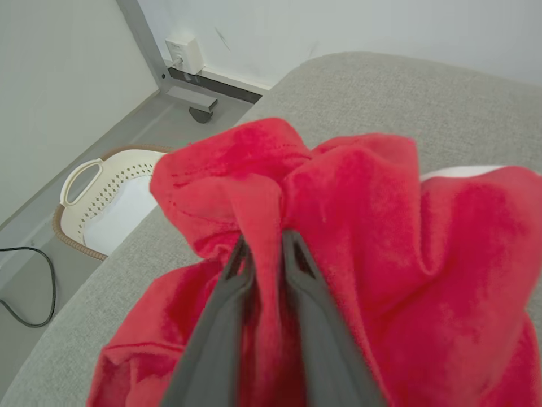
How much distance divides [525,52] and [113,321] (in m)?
0.60

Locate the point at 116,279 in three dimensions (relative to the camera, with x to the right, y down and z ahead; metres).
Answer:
(-0.098, 0.048, 0.174)

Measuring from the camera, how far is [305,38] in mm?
589

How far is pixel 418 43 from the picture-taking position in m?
0.47

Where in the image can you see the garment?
(410,237)

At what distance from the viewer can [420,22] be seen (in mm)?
446

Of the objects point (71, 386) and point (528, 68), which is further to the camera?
point (528, 68)

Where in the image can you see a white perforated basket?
[94, 191]

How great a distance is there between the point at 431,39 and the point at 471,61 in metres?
0.07

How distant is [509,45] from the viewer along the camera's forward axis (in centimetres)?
40.0

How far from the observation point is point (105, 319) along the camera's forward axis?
0.16 metres

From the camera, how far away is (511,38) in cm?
39.3

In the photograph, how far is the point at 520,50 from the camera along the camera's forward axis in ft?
1.30

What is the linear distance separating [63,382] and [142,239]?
8.8cm

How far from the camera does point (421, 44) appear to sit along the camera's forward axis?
0.47 meters

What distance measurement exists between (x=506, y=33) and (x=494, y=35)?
0.61 inches

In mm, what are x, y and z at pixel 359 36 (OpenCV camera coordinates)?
(171, -320, 524)
